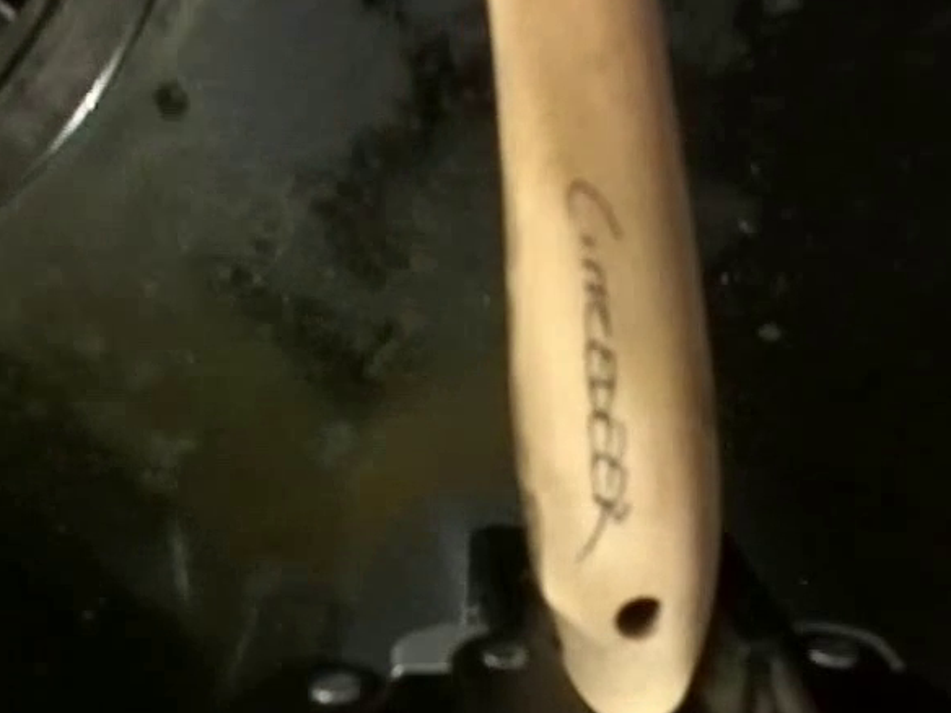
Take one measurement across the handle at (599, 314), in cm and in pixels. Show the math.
True span: about 2.2 cm
Opposite edges: (510, 321), (701, 308)
Span in the image = sqrt((701 - 510)^2 + (321 - 308)^2) = 191 px
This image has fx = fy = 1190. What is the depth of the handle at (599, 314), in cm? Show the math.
Distance from the camera = focal length * true span / span in the image = 1190 * 2.2 / 191 = 13.7 cm
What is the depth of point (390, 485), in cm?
28.1
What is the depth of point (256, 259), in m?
0.246
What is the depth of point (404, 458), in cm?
27.6
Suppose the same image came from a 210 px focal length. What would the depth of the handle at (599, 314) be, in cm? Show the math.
Distance from the camera = focal length * true span / span in the image = 210 * 2.2 / 191 = 2.4 cm
